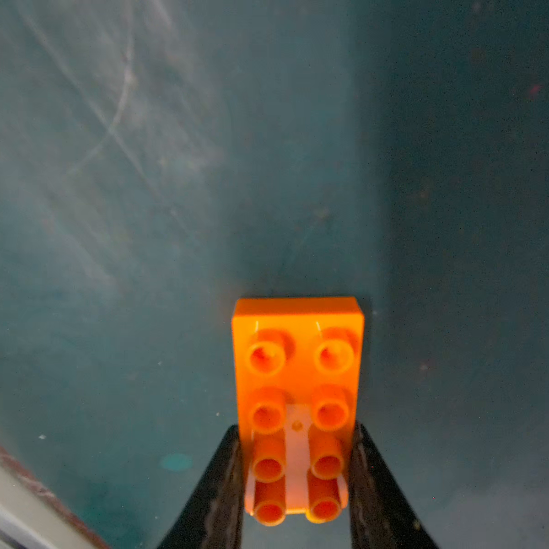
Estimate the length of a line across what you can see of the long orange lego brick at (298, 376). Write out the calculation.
Actual span: about 6.3 cm
Edge pixels: (297, 298), (300, 514)
Apparent span = sqrt((300 - 297)^2 + (514 - 298)^2) = 216 px
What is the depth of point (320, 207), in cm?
7.3
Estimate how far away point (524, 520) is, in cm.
16.9
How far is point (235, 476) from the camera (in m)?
0.085
